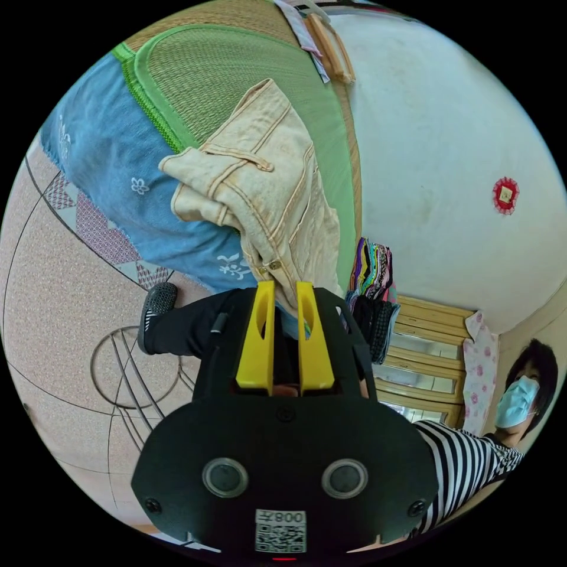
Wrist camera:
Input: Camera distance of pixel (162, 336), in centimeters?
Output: about 46.4 centimeters
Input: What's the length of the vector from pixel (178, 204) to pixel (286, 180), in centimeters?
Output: about 11.8 centimeters
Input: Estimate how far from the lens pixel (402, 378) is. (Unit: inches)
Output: about 63.9 inches
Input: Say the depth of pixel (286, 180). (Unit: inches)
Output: about 6.6 inches
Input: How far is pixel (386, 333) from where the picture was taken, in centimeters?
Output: about 107.4 centimeters
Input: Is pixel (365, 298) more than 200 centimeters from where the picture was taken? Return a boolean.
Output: false
